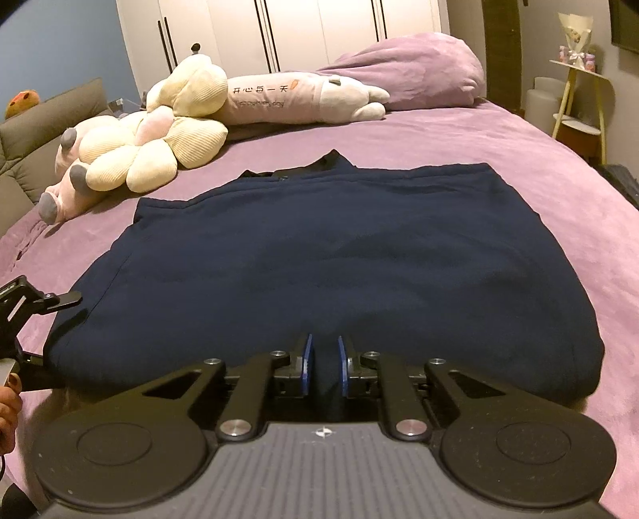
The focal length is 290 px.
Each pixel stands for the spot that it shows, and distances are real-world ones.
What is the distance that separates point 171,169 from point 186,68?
342 mm

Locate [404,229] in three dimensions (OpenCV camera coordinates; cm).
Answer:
(6.1, -3.1, 22.4)

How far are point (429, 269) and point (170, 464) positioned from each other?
17.8cm

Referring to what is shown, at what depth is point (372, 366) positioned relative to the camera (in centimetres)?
9.6

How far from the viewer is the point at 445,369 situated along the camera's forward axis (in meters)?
0.081

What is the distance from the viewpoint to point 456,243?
201 millimetres

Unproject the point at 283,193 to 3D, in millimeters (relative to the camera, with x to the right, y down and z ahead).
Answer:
(-47, -84, 321)

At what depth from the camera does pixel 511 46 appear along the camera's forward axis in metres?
1.973

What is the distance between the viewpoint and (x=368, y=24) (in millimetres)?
1555

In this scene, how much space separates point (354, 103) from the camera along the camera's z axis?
26.40 inches

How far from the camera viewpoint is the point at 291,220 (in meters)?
0.264

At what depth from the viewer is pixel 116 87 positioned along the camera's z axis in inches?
64.47

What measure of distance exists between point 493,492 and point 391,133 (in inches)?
26.06

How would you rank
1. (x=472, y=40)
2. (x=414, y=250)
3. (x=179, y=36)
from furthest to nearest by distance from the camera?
(x=472, y=40)
(x=179, y=36)
(x=414, y=250)

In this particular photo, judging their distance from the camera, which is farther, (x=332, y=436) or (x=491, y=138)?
(x=491, y=138)

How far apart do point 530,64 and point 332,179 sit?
10.109 feet

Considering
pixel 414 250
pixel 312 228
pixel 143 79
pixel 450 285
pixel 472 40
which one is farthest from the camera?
pixel 472 40

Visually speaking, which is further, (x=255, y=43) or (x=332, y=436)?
(x=255, y=43)

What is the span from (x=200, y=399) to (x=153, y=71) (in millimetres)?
2798

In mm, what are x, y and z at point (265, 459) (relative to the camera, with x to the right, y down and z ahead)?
(-11, 36, 46)

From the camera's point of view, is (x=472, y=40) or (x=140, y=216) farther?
(x=472, y=40)

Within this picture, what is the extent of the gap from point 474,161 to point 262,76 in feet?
1.991

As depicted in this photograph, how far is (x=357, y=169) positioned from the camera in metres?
0.365
